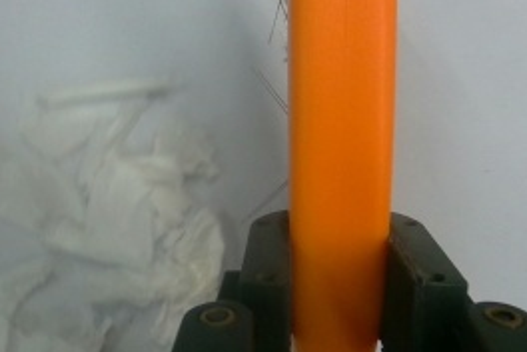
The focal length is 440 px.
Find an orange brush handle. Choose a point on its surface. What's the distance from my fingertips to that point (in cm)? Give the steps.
Where the fingertips would meet: pixel (329, 248), depth ≈ 11.2 cm
Orange brush handle: pixel (340, 13), depth ≈ 8.2 cm
Ahead = object depth − fingertip depth = 8.2 − 11.2 = -3.0 cm
Right of the fingertips ≈ 0.0 cm
Down from the fingertips ≈ -4.7 cm
Straight-line distance = √(ahead² + right² + down²) = √((-3.0)² + 0.0² + (-4.7)²) = 5.6 cm
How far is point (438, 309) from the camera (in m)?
0.075
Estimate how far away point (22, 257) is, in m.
0.154
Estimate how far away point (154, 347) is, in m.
0.159
